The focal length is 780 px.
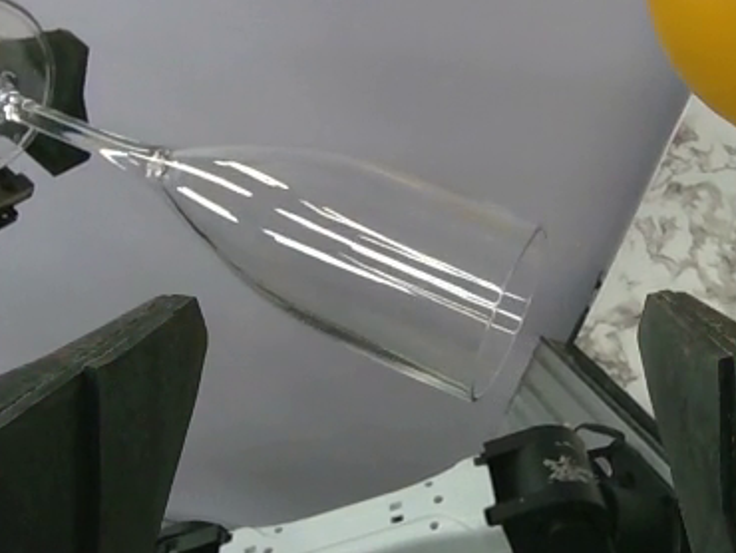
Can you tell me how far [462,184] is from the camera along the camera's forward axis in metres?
0.76

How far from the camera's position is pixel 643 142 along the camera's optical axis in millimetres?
780

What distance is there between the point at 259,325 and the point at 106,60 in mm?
276

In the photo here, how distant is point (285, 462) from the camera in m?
0.82

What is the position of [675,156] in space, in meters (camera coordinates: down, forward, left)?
(-0.113, 0.708, -0.291)

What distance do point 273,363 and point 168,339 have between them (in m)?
0.66

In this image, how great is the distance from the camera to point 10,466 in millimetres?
92

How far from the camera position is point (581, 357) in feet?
2.48

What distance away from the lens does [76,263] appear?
0.73 m

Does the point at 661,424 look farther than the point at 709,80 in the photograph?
No

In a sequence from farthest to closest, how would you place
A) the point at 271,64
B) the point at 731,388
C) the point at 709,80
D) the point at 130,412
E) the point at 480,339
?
1. the point at 271,64
2. the point at 709,80
3. the point at 480,339
4. the point at 130,412
5. the point at 731,388

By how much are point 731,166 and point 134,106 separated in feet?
1.69

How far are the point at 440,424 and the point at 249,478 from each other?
0.20m

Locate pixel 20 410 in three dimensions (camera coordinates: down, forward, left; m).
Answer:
(0.015, 0.096, 0.040)

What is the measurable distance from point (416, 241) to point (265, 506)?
2.237 ft

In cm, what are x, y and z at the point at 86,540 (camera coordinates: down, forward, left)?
(3.4, 11.0, 3.7)

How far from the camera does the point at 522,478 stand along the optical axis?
20.03 inches

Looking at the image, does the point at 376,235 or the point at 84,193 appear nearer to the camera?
the point at 376,235

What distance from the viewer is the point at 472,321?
202mm

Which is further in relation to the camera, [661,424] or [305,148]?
[305,148]

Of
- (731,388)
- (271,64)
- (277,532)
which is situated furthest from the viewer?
(271,64)

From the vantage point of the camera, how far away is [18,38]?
28.9 cm
